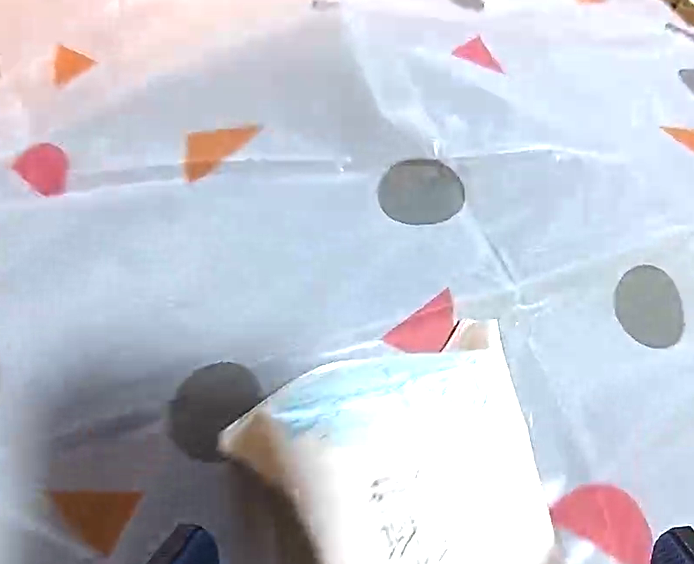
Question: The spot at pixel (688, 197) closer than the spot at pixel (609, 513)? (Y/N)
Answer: N

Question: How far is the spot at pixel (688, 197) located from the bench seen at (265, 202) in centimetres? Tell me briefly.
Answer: Just about 17.9 centimetres.

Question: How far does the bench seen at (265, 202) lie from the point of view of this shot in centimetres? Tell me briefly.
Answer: Around 19.2 centimetres.

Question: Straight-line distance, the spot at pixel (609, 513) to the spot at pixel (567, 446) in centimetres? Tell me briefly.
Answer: ~2.6 centimetres

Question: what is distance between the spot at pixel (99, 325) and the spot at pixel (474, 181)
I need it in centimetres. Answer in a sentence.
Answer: They're about 14.4 centimetres apart.

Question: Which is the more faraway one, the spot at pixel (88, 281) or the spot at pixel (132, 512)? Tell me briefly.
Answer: The spot at pixel (88, 281), I'd say.

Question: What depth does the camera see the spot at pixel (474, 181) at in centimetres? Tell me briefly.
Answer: 19.5 centimetres or so.

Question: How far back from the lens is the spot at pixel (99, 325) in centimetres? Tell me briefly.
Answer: Roughly 17.0 centimetres from the viewpoint.

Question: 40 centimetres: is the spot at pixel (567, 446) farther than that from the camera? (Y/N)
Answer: N

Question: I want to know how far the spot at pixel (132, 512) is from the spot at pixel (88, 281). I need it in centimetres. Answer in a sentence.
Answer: My estimate is 8.3 centimetres.

